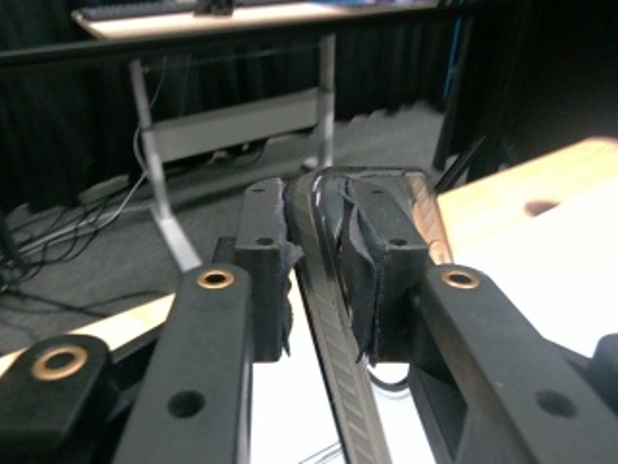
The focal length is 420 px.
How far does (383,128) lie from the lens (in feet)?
7.893

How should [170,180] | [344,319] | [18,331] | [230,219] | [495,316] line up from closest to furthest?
[495,316] → [344,319] → [18,331] → [230,219] → [170,180]

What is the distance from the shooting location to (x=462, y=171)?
1542 mm

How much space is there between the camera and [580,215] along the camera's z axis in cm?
40.2

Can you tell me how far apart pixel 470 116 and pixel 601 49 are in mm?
383

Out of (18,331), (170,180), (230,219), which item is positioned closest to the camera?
(18,331)

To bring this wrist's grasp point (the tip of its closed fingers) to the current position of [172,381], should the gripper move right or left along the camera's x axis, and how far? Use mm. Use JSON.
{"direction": "left", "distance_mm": 21}

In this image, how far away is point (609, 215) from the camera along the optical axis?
40.2cm

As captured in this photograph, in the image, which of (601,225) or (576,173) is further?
(576,173)

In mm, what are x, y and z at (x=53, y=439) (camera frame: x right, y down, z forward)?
(-30, 24, 47)

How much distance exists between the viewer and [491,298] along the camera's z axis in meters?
0.071

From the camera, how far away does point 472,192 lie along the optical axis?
18.95 inches

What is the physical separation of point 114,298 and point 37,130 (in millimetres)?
812

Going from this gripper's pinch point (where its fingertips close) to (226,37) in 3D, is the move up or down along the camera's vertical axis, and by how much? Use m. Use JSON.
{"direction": "up", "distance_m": 0.420}

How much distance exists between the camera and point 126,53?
2.591ft

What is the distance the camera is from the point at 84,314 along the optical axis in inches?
47.98

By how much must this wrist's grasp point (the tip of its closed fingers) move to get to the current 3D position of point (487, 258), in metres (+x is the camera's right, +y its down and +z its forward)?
(0.140, 0.019, 0.233)

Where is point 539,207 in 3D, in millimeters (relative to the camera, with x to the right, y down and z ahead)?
(239, -25, 449)

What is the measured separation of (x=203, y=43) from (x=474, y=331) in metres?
0.939

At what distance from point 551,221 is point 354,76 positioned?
2090 millimetres

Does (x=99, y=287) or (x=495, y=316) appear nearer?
(x=495, y=316)

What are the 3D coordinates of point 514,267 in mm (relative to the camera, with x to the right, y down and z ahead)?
(160, 28, 335)

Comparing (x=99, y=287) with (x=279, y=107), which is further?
(x=279, y=107)

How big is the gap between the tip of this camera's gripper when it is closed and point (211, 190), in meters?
1.805

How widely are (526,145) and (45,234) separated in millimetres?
1799

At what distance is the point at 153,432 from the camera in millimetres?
47

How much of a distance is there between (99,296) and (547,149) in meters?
1.534
